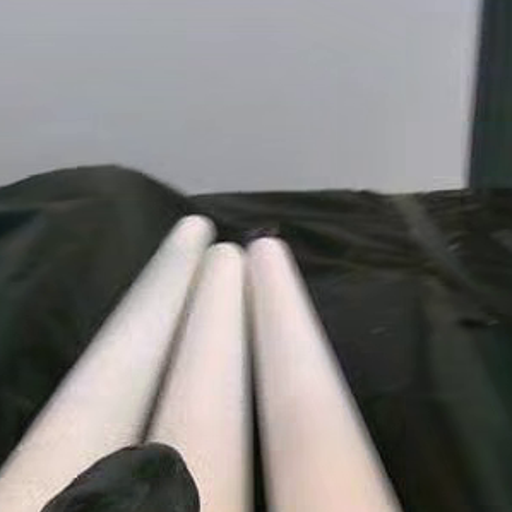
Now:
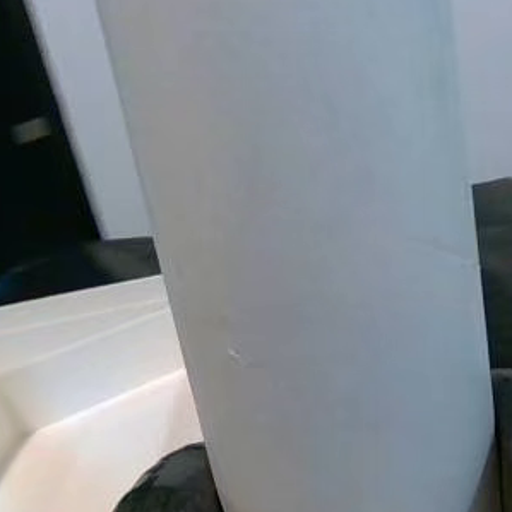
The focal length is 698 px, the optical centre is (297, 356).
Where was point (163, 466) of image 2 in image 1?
on the gripper
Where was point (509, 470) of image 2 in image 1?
on the gripper
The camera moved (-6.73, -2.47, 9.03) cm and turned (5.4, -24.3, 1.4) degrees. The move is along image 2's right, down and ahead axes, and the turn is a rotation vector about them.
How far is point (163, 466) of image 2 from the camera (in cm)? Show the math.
Match in image 1: it moves with the camera, so can't triangulate
Estimated depth ≈ 8.7 cm
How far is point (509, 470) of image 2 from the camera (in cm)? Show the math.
Match in image 1: it moves with the camera, so can't triangulate
Estimated depth ≈ 8.0 cm
